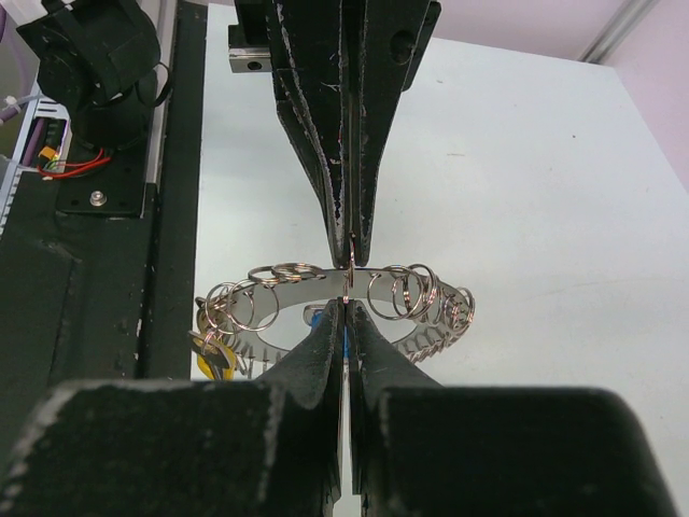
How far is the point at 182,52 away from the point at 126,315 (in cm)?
34.9

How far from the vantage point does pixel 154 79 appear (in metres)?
0.421

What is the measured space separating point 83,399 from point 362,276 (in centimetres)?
14.8

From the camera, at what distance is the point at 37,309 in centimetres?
33.7

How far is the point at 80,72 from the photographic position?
0.314 metres

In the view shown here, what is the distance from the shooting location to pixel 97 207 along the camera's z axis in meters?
0.386

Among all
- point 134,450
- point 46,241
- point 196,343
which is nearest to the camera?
point 134,450

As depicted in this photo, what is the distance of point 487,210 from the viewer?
0.512 m

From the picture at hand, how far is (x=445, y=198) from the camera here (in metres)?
0.505

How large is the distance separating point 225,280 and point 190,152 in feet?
0.522

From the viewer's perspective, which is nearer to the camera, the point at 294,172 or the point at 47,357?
the point at 47,357

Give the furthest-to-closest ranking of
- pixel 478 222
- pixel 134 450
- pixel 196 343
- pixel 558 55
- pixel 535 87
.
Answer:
pixel 558 55
pixel 535 87
pixel 478 222
pixel 196 343
pixel 134 450

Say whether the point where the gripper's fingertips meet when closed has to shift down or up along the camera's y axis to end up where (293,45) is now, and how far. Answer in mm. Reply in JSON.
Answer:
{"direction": "up", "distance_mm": 80}

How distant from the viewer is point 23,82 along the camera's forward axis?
1.450 feet

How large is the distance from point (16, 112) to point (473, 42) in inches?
26.73

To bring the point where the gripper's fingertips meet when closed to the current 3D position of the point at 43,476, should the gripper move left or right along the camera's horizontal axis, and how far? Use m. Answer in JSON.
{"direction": "left", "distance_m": 0.021}

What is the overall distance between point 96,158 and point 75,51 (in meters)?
0.122

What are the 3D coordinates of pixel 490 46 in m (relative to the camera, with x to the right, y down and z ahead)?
(0.252, -0.382, 0.747)

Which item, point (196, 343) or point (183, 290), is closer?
point (196, 343)

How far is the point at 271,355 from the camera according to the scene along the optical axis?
0.210m

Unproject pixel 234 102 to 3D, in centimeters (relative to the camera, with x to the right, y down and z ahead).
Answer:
(-13.7, -18.7, 49.7)

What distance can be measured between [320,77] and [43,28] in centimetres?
28.5

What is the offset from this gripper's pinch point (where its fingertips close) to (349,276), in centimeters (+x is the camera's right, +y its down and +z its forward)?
(0.1, -1.1, 2.3)

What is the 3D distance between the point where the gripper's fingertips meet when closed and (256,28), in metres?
0.111

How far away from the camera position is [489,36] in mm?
728

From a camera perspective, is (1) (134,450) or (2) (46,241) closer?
(1) (134,450)

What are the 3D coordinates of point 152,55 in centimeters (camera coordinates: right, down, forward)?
(-16.8, -17.5, 35.5)
